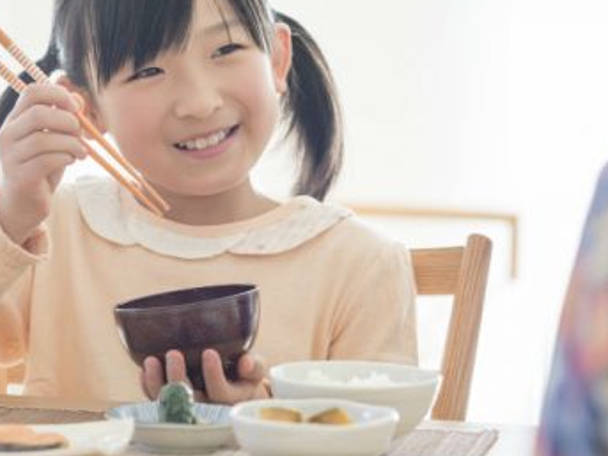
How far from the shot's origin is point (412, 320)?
1747 mm

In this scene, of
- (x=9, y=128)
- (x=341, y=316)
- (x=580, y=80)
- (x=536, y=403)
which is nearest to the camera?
(x=9, y=128)

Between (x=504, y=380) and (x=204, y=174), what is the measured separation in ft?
4.46

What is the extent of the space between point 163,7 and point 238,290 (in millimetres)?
358

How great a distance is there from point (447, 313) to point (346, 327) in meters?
1.87

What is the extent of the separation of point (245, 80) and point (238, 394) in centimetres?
41

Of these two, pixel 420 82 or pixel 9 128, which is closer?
pixel 9 128

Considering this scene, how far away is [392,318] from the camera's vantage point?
1.74 meters

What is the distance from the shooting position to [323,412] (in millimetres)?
1143

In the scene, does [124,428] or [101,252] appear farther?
[101,252]

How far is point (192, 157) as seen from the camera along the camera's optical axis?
5.54 feet

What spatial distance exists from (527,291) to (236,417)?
3.08 metres

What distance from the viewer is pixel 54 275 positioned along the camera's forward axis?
1770mm

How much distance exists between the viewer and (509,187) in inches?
200

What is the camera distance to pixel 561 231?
16.3 ft

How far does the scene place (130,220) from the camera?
181cm

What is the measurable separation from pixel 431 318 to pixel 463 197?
1741mm

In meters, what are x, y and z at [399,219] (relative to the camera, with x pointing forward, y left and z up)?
(5.25, -0.30, 0.03)

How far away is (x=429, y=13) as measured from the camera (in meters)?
5.22

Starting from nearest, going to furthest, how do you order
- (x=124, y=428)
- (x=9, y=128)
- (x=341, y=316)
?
(x=124, y=428) → (x=9, y=128) → (x=341, y=316)

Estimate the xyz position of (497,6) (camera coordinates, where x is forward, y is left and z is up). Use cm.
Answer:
(515, -59, 67)

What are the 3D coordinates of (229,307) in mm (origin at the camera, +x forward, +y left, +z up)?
(1332, 59, -63)

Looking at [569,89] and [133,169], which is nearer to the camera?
[133,169]
